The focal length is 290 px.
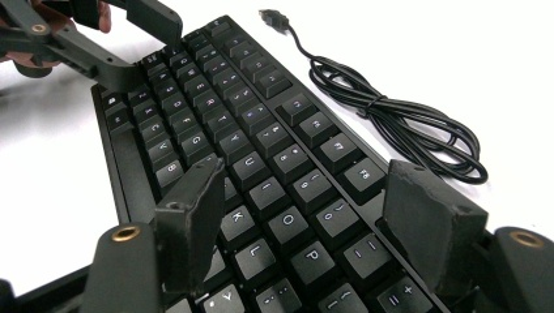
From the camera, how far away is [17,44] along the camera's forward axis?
15.3cm

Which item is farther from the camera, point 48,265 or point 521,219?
point 48,265

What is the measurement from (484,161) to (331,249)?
9.5cm

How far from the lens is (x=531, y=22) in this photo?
0.641 ft

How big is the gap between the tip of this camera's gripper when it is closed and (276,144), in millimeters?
40

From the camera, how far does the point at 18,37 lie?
15.2 cm

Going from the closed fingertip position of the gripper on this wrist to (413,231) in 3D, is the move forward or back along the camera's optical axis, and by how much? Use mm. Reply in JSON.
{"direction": "back", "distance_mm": 32}

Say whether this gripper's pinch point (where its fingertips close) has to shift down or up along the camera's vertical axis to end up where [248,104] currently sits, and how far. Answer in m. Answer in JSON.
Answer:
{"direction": "up", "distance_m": 0.038}

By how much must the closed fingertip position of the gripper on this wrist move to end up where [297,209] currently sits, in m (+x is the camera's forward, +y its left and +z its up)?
(0.013, 0.000, -0.017)

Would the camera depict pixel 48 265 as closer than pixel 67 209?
Yes

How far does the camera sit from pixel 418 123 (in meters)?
0.161

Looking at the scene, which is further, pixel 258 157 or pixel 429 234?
pixel 258 157

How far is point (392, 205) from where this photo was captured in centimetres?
9.2

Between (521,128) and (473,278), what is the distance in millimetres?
126

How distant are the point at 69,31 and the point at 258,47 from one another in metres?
0.113

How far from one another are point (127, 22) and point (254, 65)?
0.679 feet

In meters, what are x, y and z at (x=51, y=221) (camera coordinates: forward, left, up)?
(0.175, 0.140, -0.040)

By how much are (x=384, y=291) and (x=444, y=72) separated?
149 millimetres

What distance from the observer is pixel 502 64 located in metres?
0.178

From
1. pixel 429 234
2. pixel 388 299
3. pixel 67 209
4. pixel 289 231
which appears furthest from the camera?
pixel 67 209

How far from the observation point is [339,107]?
18.3 cm

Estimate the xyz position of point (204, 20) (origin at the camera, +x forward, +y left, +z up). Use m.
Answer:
(0.283, 0.072, 0.137)

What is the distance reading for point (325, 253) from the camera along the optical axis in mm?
112

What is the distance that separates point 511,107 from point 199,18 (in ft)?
0.887

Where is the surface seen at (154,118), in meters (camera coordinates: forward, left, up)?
(0.183, 0.079, 0.025)

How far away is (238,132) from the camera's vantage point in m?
0.160

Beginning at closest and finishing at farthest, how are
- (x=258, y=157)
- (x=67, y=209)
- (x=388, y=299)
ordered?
(x=388, y=299), (x=258, y=157), (x=67, y=209)
